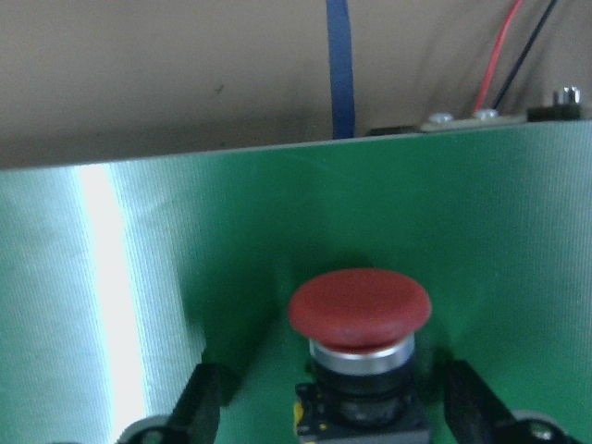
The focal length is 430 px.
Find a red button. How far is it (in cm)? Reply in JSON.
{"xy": [356, 310], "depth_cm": 12.0}
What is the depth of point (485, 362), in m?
0.146
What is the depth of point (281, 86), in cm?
19.2
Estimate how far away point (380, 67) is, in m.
0.191
